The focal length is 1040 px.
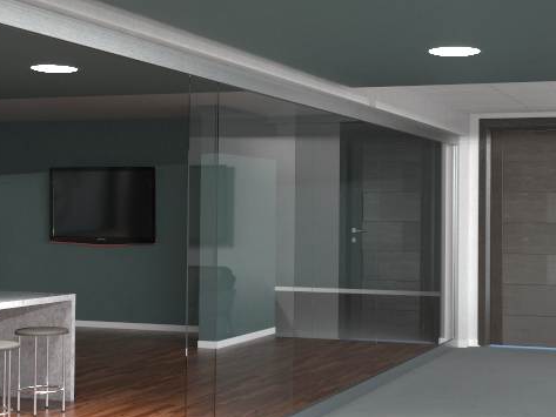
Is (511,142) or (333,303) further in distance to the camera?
(511,142)

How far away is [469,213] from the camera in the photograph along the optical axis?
32.0 ft

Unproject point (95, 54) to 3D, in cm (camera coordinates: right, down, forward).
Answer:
(-91, -78, 531)

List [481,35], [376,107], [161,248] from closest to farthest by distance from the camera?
[481,35] → [376,107] → [161,248]

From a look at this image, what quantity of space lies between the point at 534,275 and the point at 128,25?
247 inches

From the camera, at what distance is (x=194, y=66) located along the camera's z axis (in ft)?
15.9

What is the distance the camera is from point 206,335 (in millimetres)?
5034

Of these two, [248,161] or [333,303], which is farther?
[333,303]

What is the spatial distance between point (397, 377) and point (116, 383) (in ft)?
6.80

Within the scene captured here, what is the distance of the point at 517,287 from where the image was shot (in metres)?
9.61

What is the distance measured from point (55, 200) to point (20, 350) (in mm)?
5005

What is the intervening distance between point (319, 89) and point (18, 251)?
257 inches

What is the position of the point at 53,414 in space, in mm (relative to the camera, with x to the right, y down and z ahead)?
(-1366, 1257, 6530)

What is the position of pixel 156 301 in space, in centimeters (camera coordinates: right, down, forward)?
(-126, 97, 1106)

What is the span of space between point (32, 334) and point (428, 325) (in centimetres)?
359

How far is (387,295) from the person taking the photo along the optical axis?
7665 millimetres

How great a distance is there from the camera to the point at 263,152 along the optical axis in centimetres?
561

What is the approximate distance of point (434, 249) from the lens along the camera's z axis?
351 inches

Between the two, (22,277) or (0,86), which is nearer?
(0,86)

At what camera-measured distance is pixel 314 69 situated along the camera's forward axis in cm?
572

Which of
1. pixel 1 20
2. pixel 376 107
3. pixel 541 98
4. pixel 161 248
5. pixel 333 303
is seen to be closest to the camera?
pixel 1 20

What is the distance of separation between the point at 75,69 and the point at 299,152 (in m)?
1.33

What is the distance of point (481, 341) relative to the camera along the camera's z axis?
31.8ft
